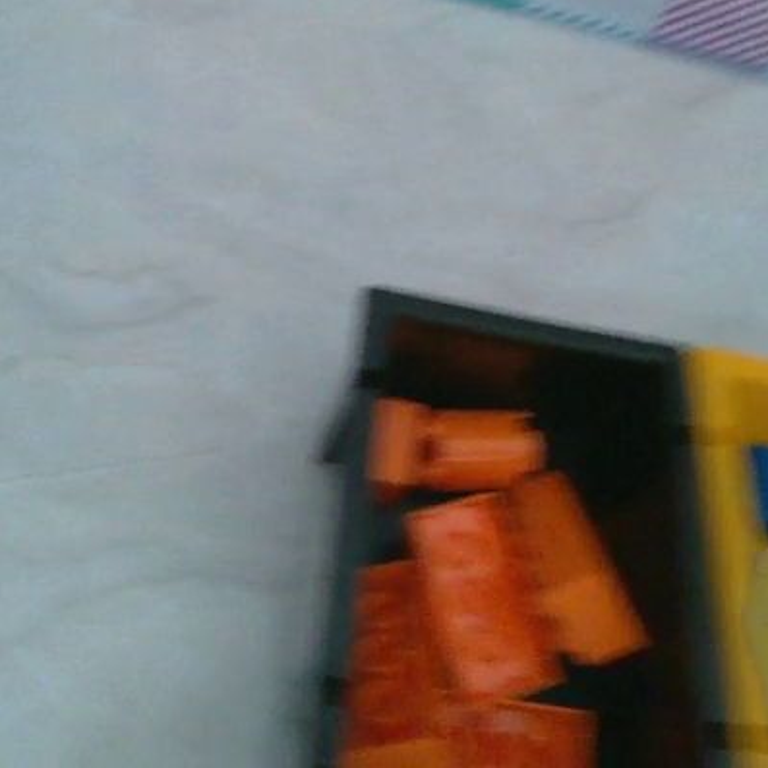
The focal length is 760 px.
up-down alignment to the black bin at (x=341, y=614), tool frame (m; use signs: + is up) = -0.09
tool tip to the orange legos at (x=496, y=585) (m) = 0.19
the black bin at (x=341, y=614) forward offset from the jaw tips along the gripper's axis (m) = 0.08
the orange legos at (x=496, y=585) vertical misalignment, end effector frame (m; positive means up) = -0.13
